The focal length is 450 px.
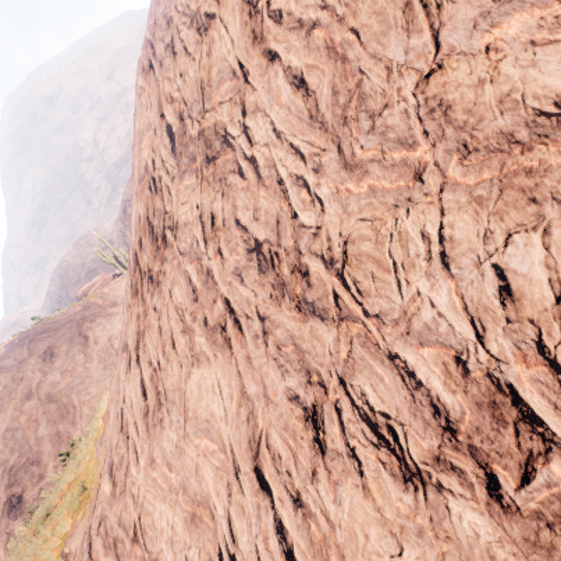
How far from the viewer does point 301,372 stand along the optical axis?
3.64 metres

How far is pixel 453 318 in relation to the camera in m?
2.72

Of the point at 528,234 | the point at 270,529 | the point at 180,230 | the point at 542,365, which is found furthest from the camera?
the point at 180,230

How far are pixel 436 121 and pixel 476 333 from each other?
4.55 ft

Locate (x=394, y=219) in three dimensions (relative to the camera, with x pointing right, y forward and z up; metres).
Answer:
(0.79, 3.15, 0.41)

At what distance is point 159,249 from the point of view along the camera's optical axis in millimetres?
6638

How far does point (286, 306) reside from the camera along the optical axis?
12.9 feet

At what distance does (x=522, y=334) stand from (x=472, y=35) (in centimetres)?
183

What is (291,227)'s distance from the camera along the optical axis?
400 centimetres

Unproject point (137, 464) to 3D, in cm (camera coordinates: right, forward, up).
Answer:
(-194, 579, -250)

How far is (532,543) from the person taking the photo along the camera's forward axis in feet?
7.07

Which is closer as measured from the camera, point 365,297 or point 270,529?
point 365,297

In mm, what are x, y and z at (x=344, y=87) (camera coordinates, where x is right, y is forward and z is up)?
(493, 3619, 1478)

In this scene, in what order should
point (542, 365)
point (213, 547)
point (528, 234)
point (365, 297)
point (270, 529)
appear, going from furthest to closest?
point (213, 547)
point (270, 529)
point (365, 297)
point (528, 234)
point (542, 365)

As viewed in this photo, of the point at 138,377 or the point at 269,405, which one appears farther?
the point at 138,377

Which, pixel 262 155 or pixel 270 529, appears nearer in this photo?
pixel 270 529

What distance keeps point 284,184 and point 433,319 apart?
1.97 metres

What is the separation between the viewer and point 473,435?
248cm

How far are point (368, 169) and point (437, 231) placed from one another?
2.55 feet

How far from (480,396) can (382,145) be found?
1845mm

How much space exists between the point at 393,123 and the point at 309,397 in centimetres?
212

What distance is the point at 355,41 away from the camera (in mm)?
3562

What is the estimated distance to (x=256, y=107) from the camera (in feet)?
15.2
